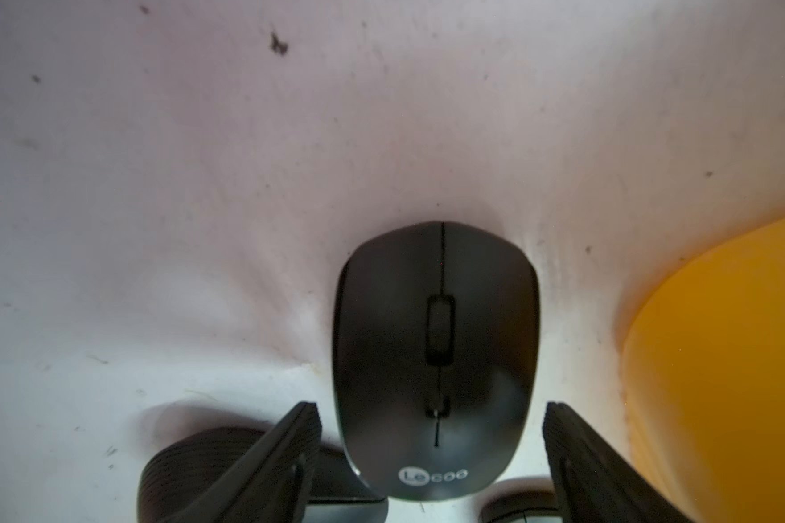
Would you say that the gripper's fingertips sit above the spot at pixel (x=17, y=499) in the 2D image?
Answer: Yes
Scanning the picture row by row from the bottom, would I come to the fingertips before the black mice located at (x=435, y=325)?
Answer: Yes
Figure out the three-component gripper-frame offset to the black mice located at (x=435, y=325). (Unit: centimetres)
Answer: Right 0.2 cm / up 3.8 cm / back 0.2 cm
